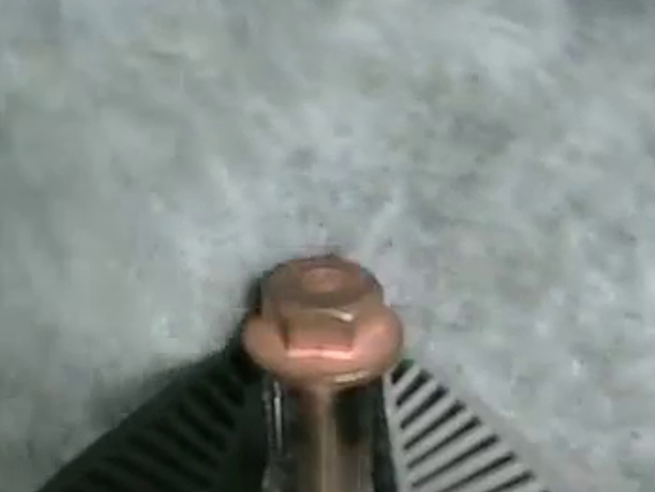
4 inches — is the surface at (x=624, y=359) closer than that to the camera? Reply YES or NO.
NO
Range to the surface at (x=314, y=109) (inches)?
4.4 inches
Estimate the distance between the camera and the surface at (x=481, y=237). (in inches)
4.6 inches
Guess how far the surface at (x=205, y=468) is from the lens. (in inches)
3.8 inches
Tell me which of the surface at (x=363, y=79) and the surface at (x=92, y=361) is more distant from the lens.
the surface at (x=92, y=361)
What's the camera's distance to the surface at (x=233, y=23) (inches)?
4.3 inches
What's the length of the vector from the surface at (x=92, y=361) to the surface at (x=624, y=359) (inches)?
3.1 inches
